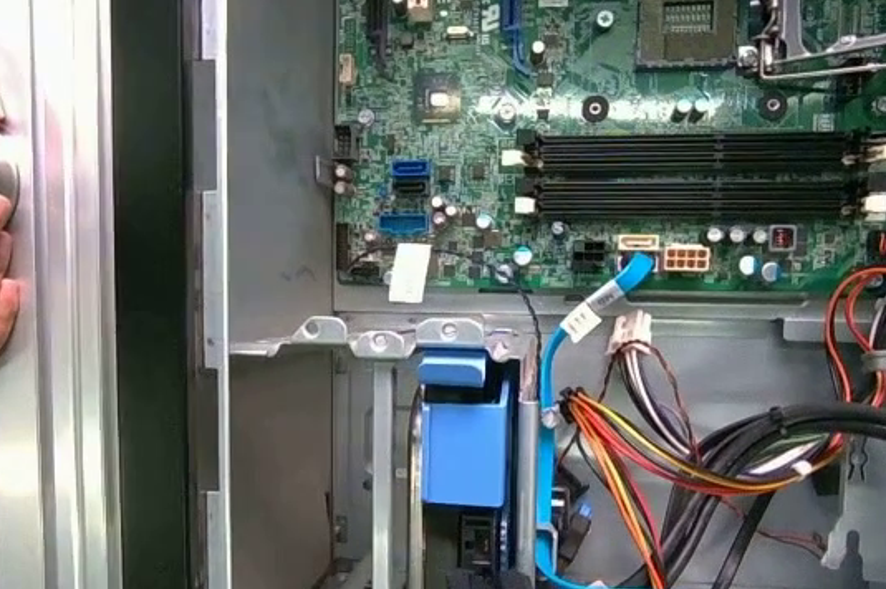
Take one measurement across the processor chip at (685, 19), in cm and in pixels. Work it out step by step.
Physical span ≈ 4.1 cm
Edge pixels: (640, 19), (737, 19)
Span in the image = 737 − 640 = 97 px
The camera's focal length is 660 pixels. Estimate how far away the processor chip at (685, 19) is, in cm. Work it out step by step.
Depth = focal length × physical span ÷ span in the image = 660 × 4.1 ÷ 97 = 27.9 cm
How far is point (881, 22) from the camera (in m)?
0.27
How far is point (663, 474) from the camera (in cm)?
23.9
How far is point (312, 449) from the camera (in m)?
0.30
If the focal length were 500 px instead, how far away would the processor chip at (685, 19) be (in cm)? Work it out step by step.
Depth = focal length × physical span ÷ span in the image = 500 × 4.1 ÷ 97 = 21.1 cm
